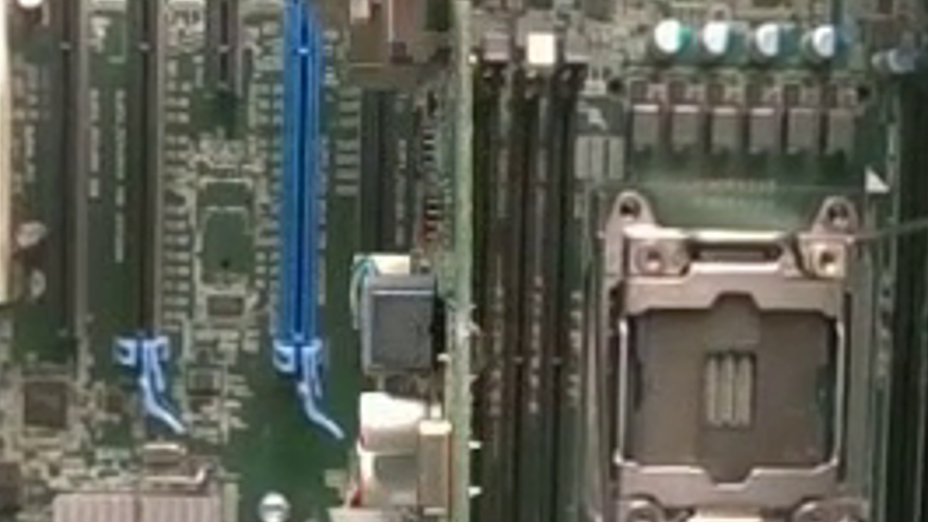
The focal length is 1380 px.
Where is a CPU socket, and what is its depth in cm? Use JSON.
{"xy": [733, 341], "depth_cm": 36.8}
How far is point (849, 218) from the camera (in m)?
0.367
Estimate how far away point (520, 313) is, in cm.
36.6
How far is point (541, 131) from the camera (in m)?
0.363
